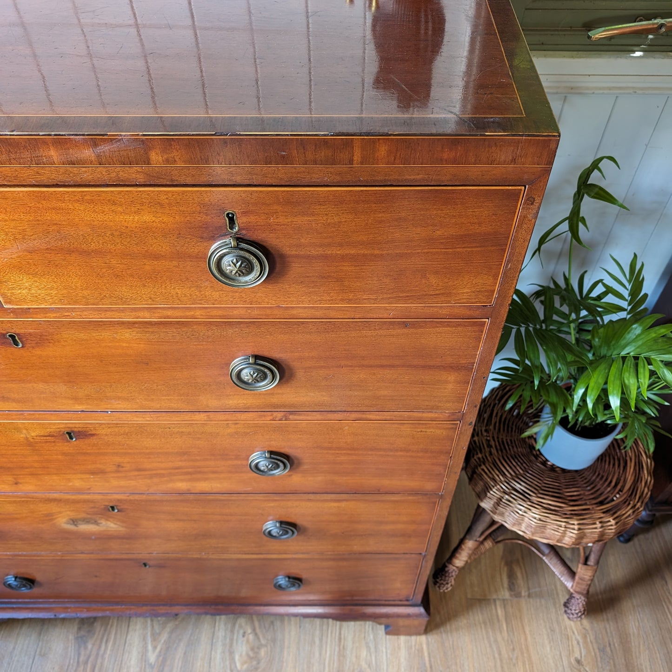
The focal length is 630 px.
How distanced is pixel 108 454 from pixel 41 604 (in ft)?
1.73

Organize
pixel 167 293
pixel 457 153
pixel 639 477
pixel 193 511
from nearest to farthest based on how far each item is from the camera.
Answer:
pixel 457 153 < pixel 167 293 < pixel 193 511 < pixel 639 477

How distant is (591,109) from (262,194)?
0.68m

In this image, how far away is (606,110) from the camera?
100 centimetres

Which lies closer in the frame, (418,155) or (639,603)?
(418,155)

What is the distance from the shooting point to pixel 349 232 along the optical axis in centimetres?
59

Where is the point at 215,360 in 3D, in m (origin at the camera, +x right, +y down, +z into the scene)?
(-0.14, 0.03, 0.71)

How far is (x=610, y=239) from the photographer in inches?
46.2

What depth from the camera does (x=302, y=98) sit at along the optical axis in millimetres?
562

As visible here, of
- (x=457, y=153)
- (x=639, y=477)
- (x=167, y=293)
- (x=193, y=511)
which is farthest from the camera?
(x=639, y=477)

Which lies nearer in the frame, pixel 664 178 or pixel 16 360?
pixel 16 360

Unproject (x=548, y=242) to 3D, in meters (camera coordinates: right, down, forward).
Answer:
(0.39, -0.17, 1.16)

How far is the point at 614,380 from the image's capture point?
0.88 m

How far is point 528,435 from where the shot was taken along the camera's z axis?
1.07 meters

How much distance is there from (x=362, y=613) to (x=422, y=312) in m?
0.73

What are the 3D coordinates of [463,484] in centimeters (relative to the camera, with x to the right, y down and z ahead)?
(30, 34, 147)

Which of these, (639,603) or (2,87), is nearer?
(2,87)

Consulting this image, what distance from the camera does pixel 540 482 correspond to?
107 cm

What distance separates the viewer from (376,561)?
1048mm

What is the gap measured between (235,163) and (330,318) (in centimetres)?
20

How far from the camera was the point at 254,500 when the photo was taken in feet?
3.00

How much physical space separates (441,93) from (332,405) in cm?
37

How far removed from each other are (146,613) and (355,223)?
3.05 feet
